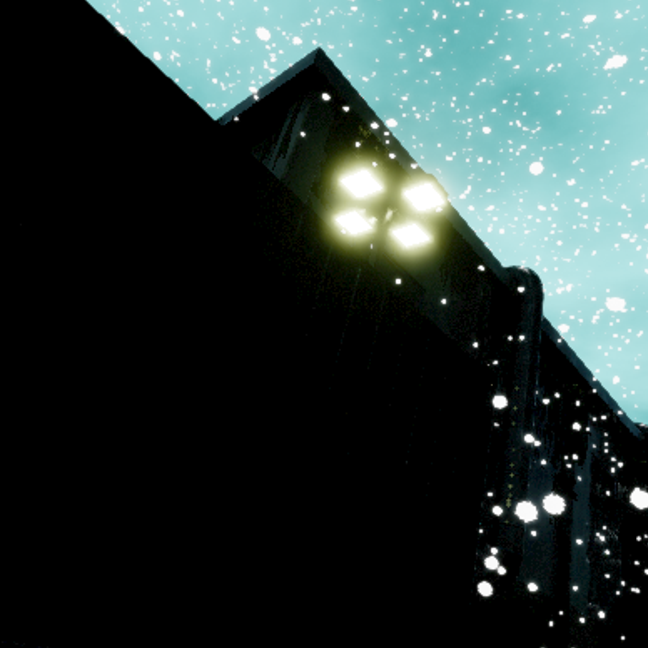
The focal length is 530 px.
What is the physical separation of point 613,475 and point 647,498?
29.8 meters

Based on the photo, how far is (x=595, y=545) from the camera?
90.5 ft

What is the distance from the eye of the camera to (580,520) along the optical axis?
26661 mm

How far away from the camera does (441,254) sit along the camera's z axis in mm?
20560

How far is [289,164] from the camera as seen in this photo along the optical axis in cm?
1427

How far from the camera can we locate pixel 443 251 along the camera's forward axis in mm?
20696

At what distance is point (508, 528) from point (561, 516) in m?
8.51

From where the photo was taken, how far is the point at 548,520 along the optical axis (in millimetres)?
24069

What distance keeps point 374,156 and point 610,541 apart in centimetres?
2437

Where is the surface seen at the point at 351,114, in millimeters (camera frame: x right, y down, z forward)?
(762, -6254, 16058)

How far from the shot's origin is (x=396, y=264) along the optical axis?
18345mm

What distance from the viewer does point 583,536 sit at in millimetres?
26665

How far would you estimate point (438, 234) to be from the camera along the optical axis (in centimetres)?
1998

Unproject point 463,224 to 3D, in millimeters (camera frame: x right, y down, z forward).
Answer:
(4977, -3656, 19990)

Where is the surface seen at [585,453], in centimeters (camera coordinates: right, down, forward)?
(1228, 608, 2656)
